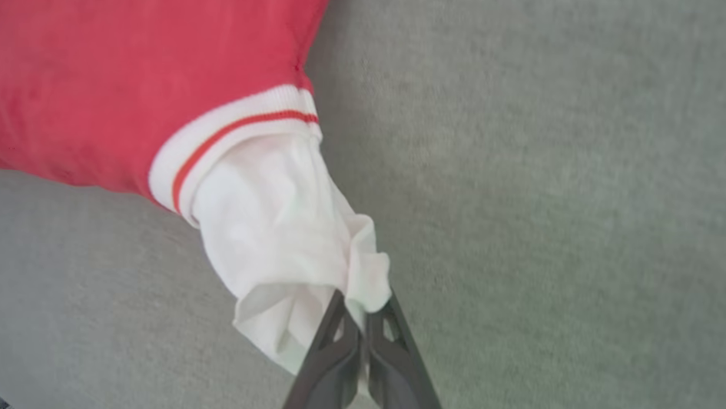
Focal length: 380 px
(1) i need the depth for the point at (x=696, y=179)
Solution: 125 millimetres.
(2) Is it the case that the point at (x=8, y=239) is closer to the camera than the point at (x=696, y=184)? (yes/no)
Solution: No.
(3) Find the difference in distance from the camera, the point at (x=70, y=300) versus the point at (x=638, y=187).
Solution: 61 millimetres.
